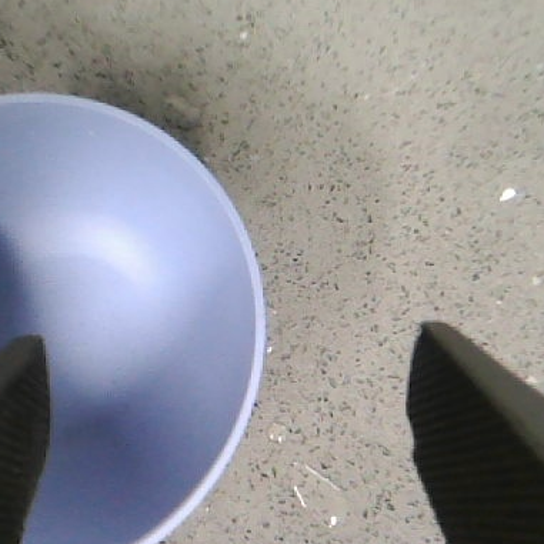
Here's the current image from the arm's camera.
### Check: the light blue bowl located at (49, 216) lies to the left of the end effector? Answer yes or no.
yes

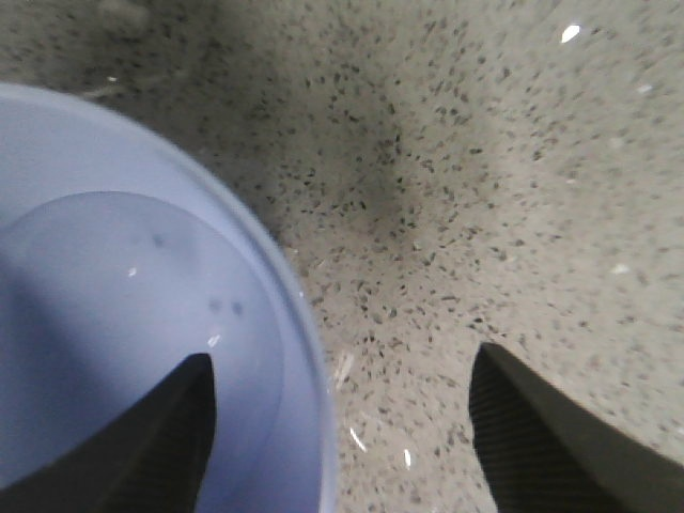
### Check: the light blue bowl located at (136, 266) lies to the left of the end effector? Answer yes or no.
yes

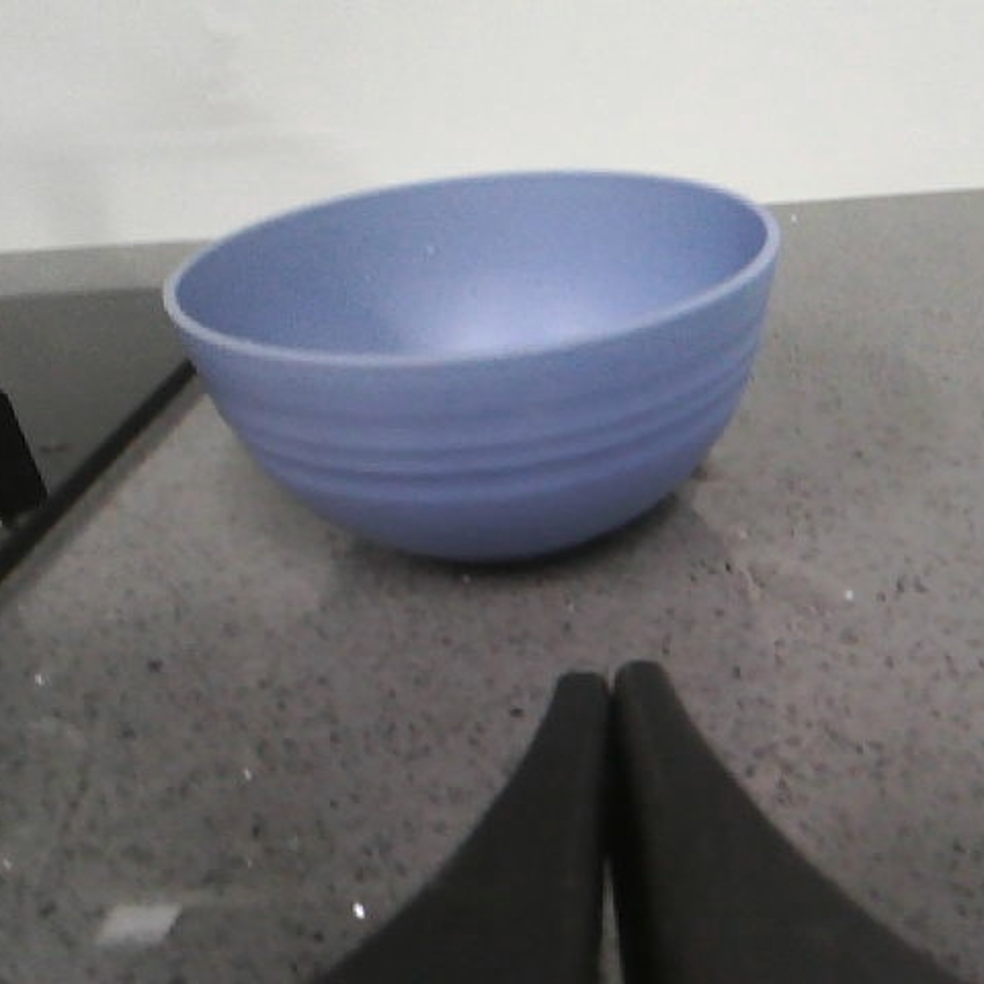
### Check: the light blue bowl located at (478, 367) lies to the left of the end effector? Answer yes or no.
yes

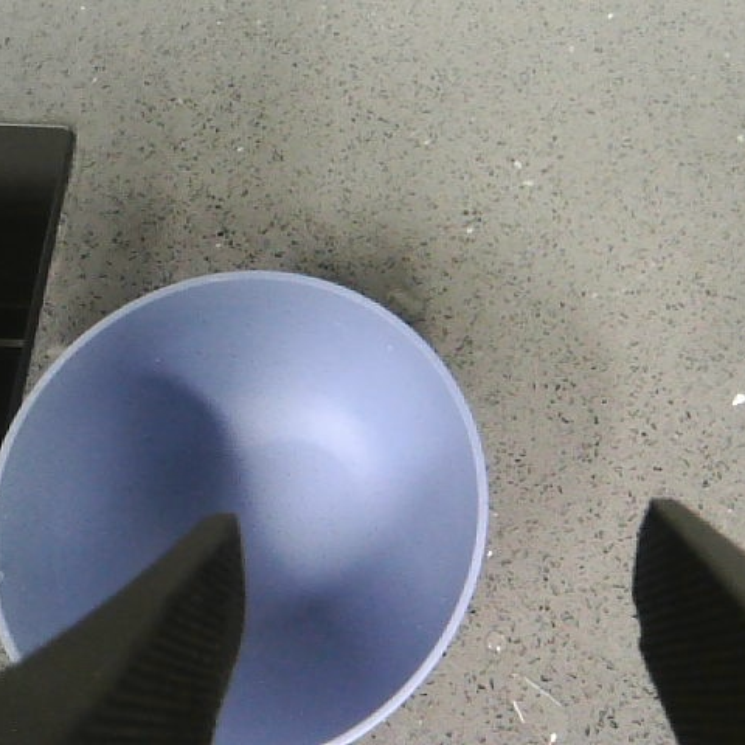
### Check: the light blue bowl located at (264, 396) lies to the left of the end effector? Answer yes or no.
yes

